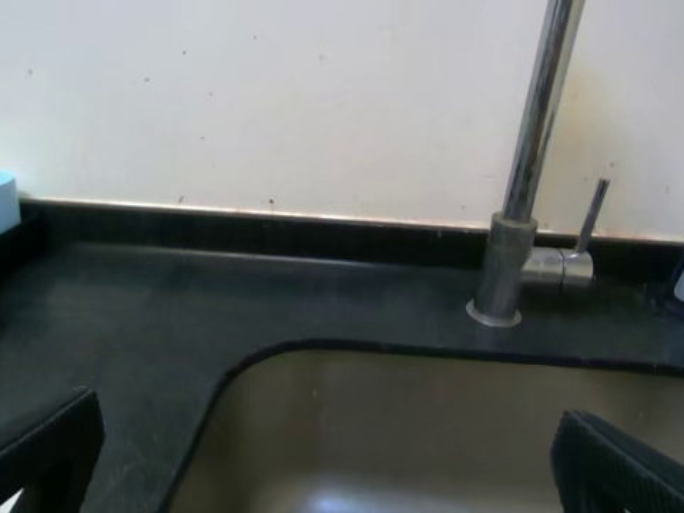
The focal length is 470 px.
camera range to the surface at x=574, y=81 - 45.1 centimeters.
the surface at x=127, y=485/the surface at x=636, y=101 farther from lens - The surface at x=636, y=101.
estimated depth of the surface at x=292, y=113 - 46.1 centimeters.
